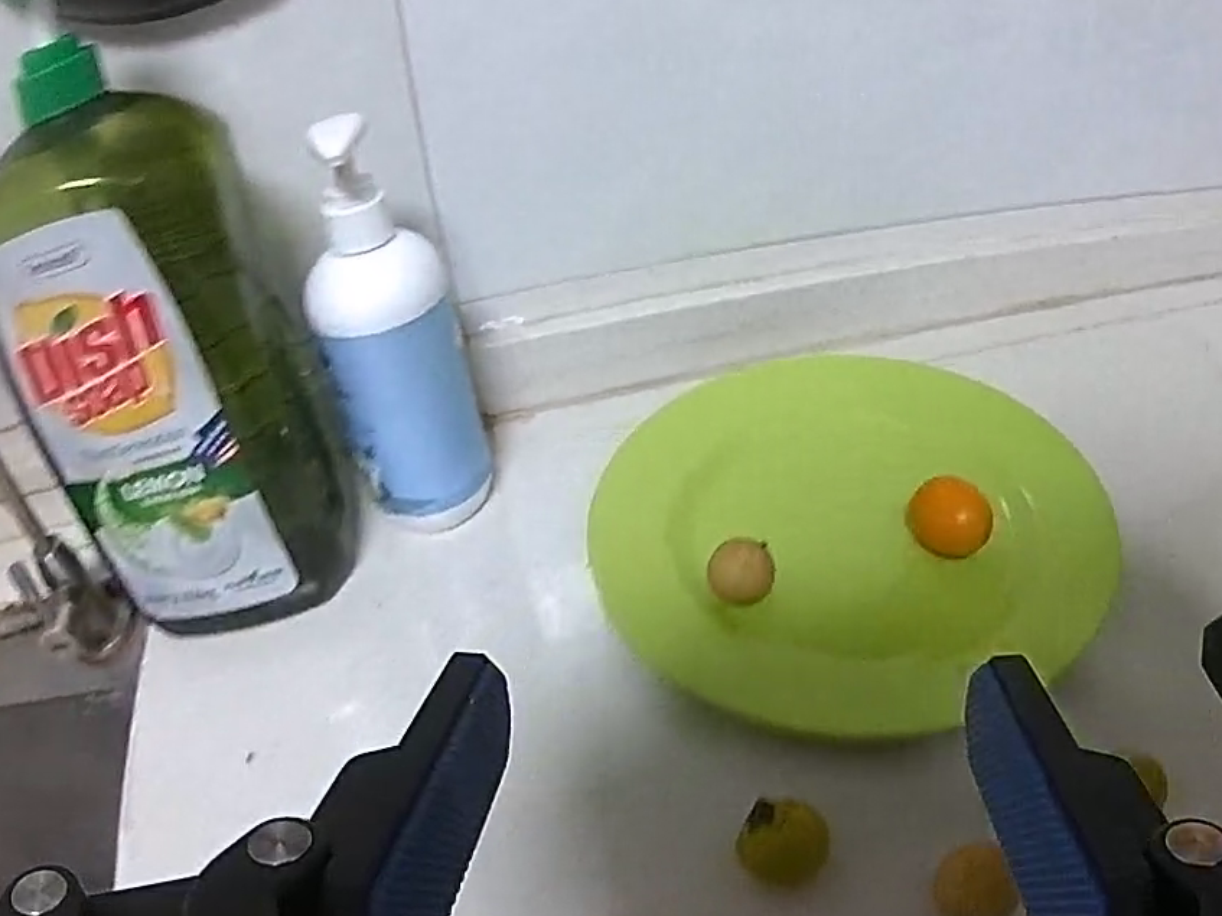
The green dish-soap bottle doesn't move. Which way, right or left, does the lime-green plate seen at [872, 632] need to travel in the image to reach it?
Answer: left
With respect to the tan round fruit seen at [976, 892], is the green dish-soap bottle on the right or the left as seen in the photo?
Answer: left
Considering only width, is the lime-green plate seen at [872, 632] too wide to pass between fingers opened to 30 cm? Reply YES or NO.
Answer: NO
